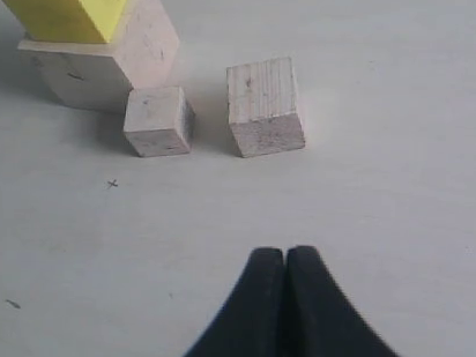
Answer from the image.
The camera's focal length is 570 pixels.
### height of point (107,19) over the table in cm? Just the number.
9.0

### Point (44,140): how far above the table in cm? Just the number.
0.0

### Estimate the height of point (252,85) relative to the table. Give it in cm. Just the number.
4.8

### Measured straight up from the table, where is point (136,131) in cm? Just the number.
3.7

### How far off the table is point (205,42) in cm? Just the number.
0.0

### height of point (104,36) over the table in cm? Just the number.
8.5

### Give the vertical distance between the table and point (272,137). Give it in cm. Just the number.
2.2

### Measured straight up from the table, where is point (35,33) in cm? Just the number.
8.9

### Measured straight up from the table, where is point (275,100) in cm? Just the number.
4.8

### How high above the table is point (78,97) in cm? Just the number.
1.8

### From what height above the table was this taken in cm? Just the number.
36.7

